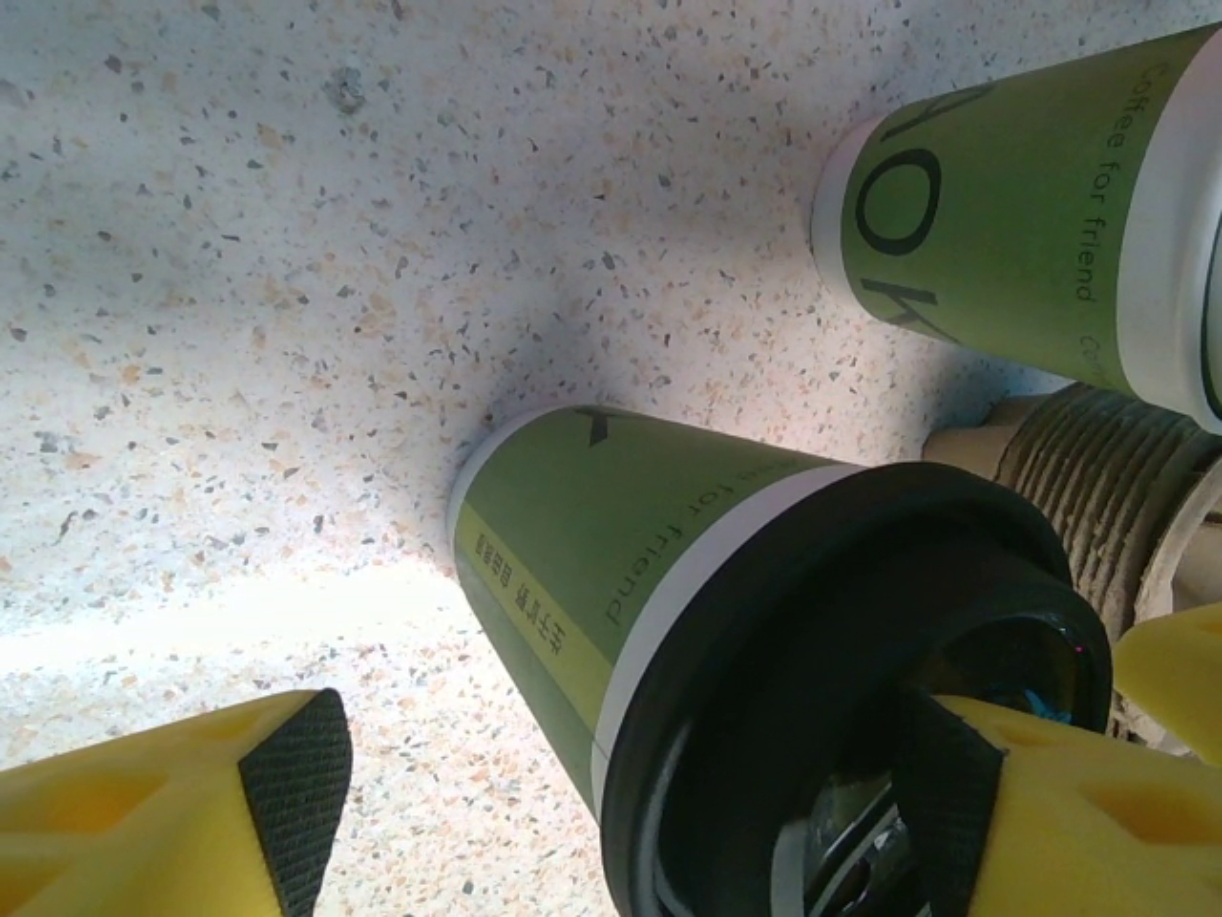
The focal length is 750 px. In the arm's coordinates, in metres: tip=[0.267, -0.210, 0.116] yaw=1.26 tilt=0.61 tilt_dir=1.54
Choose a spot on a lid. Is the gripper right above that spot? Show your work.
Lid: at (841, 650)
Spot straight below the gripper: (621, 730)
Gap right in the picture ~ 0.023 m
Gap up in the picture ~ 0.011 m
Picture right, in the arm's axes = (cos(yaw), sin(yaw)) = (cos(1.26), sin(1.26)) = (0.306, 0.952)
Picture up, in the arm's axes = (-sin(yaw), cos(yaw)) = (-0.952, 0.306)
Move = gap right * picture right + gap up * picture up = 0.023 * (0.306, 0.952) + 0.011 * (-0.952, 0.306) = (-0.003, 0.025) m
New position = tip + move = (0.267, -0.210) + (-0.003, 0.025) = (0.264, -0.185) m
Length of the move = sqrt((-0.003)**2 + 0.025**2) = 0.025 m
Lined up (within 0.02 m)? 0.025 >= 0.02, so no
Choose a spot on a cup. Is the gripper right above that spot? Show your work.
Cup: at (631, 554)
Spot straight below the gripper: (621, 730)
Gap right in the picture ~ 0.015 m
Gap up in the picture ~ 0.013 m
Picture right, in the arm's axes = (cos(yaw), sin(yaw)) = (cos(1.26), sin(1.26)) = (0.306, 0.952)
Picture up, in the arm's axes = (-sin(yaw), cos(yaw)) = (-0.952, 0.306)
Move = gap right * picture right + gap up * picture up = 0.015 * (0.306, 0.952) + 0.013 * (-0.952, 0.306) = (-0.008, 0.018) m
New position = tip + move = (0.267, -0.210) + (-0.008, 0.018) = (0.259, -0.192) m
Length of the move = sqrt((-0.008)**2 + 0.018**2) = 0.01970 m
Lined up (within 0.02 m)? 0.01970 < 0.02, so yes
